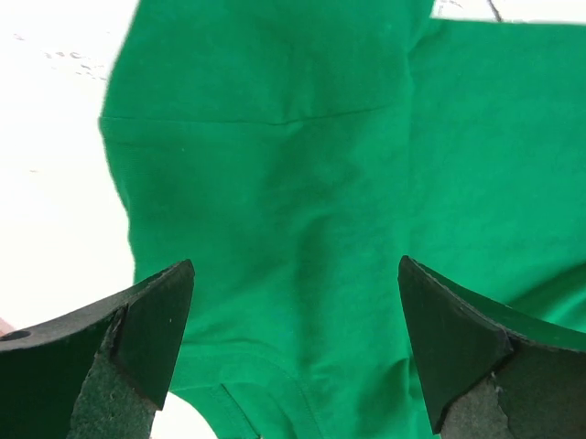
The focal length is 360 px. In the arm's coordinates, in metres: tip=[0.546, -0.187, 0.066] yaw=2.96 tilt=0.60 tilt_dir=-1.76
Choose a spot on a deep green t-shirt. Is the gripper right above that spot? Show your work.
Deep green t-shirt: pixel (298, 144)
Spot straight below the gripper: (294, 235)
Gap right in the picture ≈ 0.003 m
Gap up in the picture ≈ 0.047 m
Picture right, in the arm's axes = (cos(yaw), sin(yaw)) = (cos(2.96), sin(2.96)) = (-0.984, 0.181)
Picture up, in the arm's axes = (-sin(yaw), cos(yaw)) = (-0.181, -0.984)
Move = gap right * picture right + gap up * picture up = 0.003 * (-0.984, 0.181) + 0.047 * (-0.181, -0.984) = (-0.011, -0.046) m
Target = tip + move = (0.546, -0.187) + (-0.011, -0.046) = (0.535, -0.233) m
Distance to move = sqrt((-0.011)^2 + (-0.046)^2) = 0.047 m
Lined up (within 0.02 m)? 0.047 >= 0.02, so no
